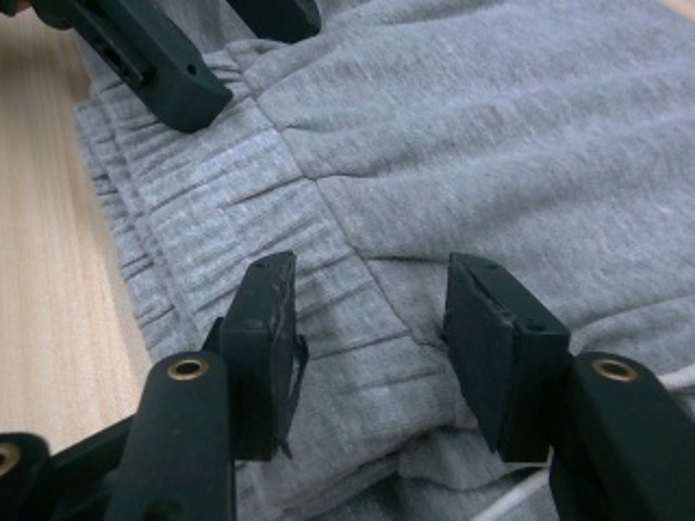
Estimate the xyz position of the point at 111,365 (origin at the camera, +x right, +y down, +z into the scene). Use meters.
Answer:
(-0.068, 0.030, 0.132)

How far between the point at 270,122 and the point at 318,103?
0.016 m

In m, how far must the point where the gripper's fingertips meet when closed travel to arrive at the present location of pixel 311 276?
0.019

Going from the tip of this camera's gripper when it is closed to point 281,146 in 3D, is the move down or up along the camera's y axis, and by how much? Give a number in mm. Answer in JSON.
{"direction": "up", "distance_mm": 37}

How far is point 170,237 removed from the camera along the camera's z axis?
0.105 m

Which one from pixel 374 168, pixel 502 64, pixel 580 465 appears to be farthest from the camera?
pixel 502 64

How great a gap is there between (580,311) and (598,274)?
0.034 feet

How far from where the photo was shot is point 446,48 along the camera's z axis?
14.8cm

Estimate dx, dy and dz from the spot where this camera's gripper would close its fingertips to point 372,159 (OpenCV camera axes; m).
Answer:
(0.002, -0.033, 0.003)

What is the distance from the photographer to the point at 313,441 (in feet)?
0.274

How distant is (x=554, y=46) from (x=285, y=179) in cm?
10.0

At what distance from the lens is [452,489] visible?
0.086 m

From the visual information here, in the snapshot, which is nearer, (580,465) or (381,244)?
(580,465)

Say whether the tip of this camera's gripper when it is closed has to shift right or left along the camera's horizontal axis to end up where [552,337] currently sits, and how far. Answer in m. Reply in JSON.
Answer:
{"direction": "right", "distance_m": 0.025}

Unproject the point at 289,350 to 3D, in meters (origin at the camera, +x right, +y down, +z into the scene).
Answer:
(-0.010, 0.016, 0.082)

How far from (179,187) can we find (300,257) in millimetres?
39

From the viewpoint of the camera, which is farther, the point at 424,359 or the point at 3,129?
the point at 3,129

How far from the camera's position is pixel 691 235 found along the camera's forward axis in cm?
10.8

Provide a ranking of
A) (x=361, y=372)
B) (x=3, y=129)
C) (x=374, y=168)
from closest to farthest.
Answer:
1. (x=361, y=372)
2. (x=374, y=168)
3. (x=3, y=129)

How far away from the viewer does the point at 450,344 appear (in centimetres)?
9.0

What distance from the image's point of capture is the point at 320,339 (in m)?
0.092

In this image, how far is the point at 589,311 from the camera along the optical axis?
3.83 inches

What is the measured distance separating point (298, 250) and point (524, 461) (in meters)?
0.058

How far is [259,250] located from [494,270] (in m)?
0.049

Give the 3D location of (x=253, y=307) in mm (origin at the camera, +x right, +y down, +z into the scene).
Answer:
(-15, 7, 73)

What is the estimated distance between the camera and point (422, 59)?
144 millimetres

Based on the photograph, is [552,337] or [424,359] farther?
[424,359]
